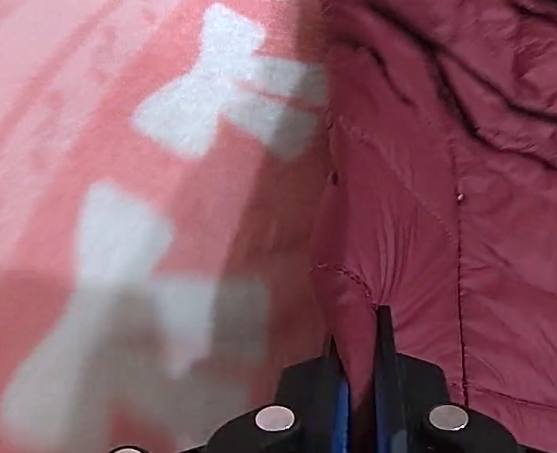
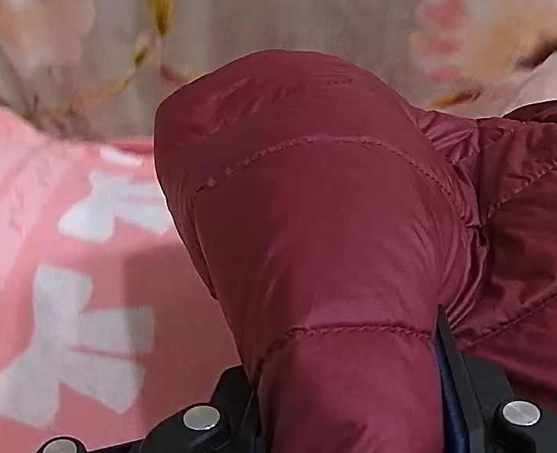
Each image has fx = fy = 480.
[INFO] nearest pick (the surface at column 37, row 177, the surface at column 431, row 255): The surface at column 431, row 255
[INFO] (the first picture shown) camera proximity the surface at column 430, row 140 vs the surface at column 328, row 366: The surface at column 328, row 366
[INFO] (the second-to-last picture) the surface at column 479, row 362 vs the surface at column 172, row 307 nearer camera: The surface at column 479, row 362
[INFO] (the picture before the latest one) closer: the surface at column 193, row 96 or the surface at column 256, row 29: The surface at column 193, row 96
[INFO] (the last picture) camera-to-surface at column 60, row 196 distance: 0.357 metres
